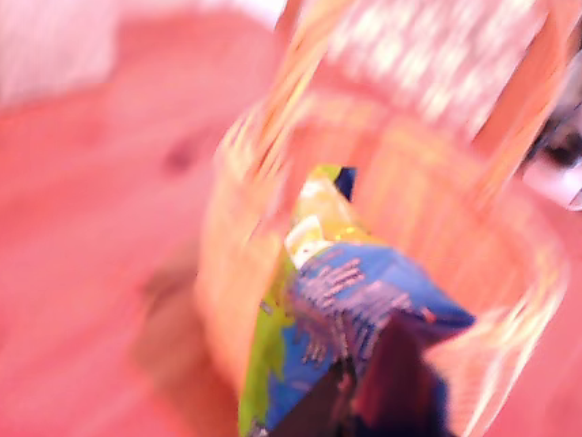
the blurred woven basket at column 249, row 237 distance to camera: 30.1 cm.
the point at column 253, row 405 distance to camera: 16.6 cm.
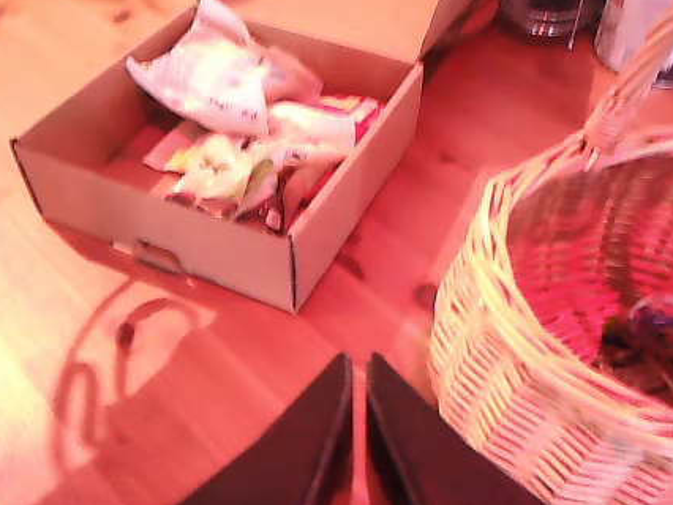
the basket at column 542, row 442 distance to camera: 29.1 cm.
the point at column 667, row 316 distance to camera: 31.7 cm.
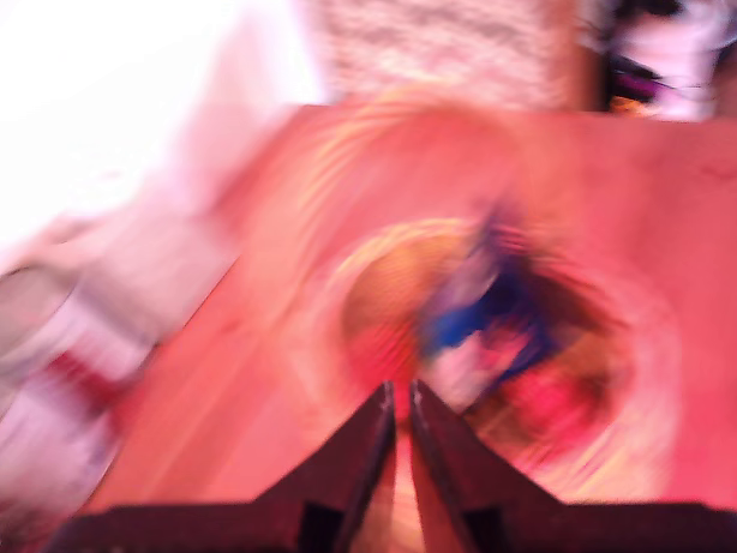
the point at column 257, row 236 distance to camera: 60.3 cm.
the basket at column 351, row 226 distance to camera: 56.5 cm.
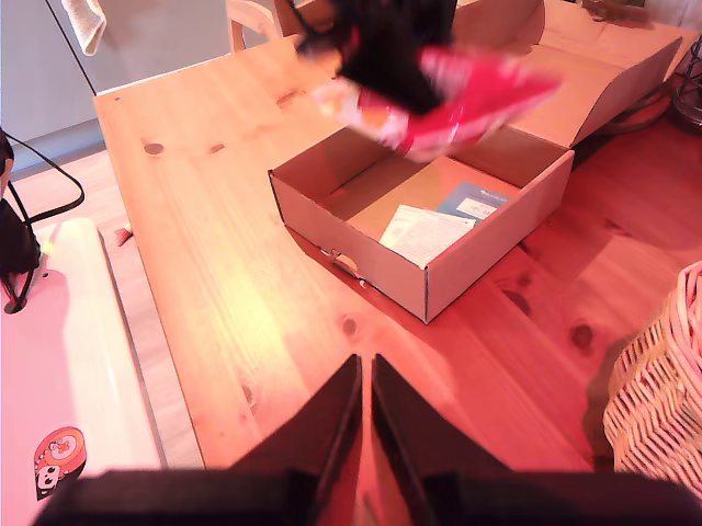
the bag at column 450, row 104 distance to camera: 31.5 cm.
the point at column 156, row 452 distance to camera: 35.2 cm.
